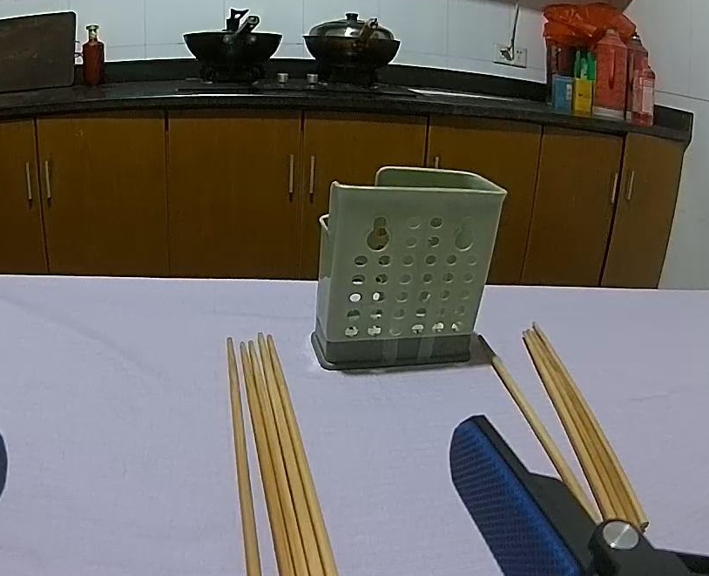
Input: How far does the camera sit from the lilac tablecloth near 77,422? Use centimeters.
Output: 30.9 cm.
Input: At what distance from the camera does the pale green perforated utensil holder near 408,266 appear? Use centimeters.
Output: 39.5 cm.
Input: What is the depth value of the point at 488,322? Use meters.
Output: 0.521 m.
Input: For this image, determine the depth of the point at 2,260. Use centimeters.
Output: 138.2 cm.
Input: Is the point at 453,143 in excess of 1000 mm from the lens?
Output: Yes.
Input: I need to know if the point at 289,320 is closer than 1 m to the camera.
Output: Yes.
